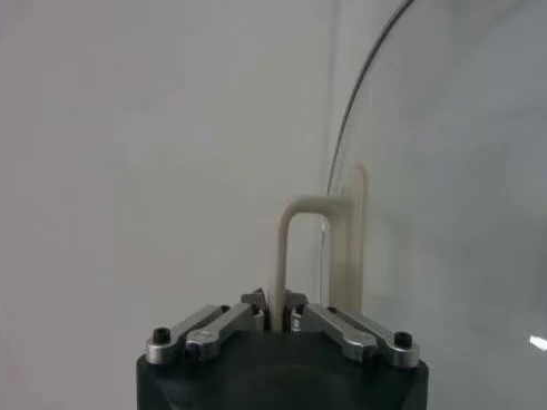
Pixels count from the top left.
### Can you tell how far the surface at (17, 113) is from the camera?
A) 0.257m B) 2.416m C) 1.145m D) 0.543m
D

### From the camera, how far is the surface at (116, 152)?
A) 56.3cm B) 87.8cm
A

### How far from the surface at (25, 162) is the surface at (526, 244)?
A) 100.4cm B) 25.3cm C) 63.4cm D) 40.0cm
C

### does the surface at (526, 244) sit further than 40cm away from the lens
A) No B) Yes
A

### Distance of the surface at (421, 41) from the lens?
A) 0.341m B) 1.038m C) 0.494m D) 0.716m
A

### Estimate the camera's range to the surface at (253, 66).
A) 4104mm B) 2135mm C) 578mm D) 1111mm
C

